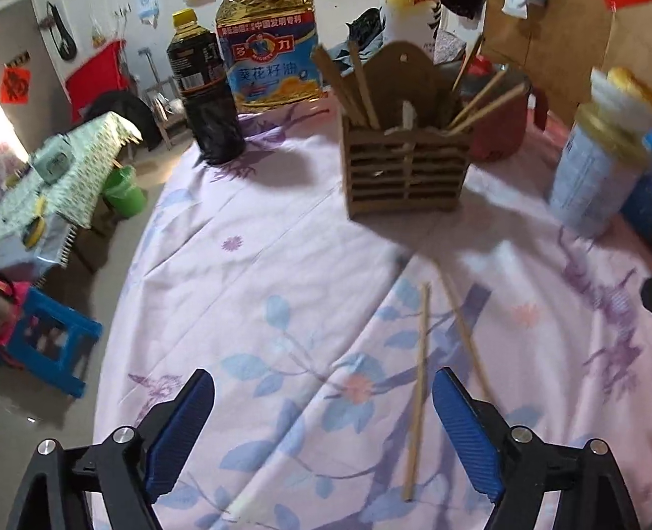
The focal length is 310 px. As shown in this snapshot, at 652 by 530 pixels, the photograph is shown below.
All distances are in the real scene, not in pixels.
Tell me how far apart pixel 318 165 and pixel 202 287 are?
0.239m

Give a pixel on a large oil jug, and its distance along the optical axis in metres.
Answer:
(269, 37), 0.370 metres

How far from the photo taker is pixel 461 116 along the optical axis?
27.3 cm

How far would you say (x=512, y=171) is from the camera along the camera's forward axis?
40.9cm

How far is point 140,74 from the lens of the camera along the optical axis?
6.189ft

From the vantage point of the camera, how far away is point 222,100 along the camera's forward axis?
15.39 inches

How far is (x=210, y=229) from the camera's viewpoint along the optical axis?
37.5 cm

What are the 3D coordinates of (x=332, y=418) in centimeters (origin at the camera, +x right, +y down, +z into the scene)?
(0.6, 12.9, 23.5)

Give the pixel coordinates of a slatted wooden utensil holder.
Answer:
[403,176]

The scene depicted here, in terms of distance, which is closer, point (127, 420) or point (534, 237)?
point (127, 420)

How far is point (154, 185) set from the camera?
1.717 m

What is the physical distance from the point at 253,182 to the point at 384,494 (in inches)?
16.29

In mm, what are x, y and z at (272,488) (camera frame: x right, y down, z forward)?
(-44, 182, 199)

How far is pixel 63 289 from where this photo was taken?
129.6 cm

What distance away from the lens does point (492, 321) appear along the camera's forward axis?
0.276 m

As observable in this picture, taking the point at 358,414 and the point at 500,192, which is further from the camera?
the point at 500,192

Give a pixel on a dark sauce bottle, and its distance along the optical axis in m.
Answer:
(204, 97), 0.371 m

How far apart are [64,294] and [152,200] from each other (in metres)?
0.793

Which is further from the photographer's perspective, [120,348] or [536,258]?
[536,258]

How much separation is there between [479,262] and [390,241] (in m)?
0.108
